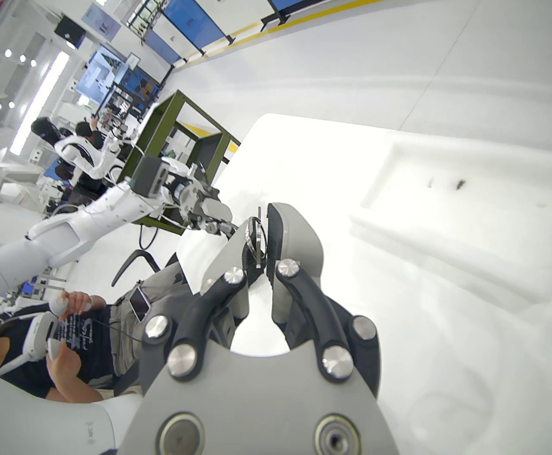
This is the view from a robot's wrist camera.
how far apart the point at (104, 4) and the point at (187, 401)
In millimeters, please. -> ~6125 millimeters
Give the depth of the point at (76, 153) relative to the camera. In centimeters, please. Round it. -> About 166 centimeters.
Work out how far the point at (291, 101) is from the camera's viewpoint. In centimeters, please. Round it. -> I'd say 164 centimeters.
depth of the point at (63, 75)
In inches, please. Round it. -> 153 inches from the camera.
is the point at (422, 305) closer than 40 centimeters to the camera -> yes
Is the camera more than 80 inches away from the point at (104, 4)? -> yes
